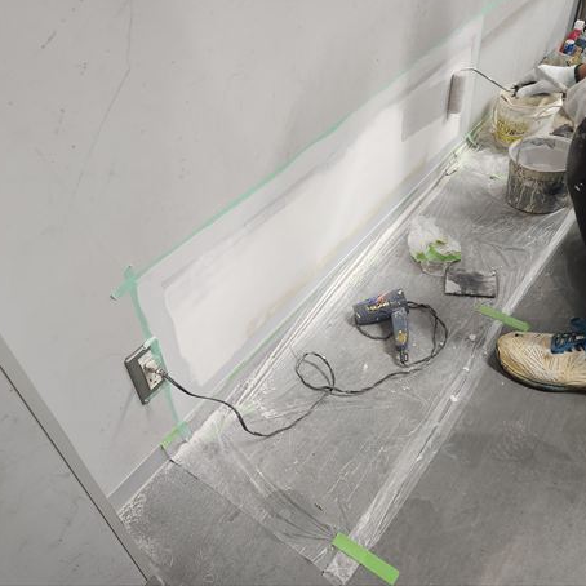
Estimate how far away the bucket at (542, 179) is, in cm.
160.7
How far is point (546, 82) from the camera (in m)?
1.51
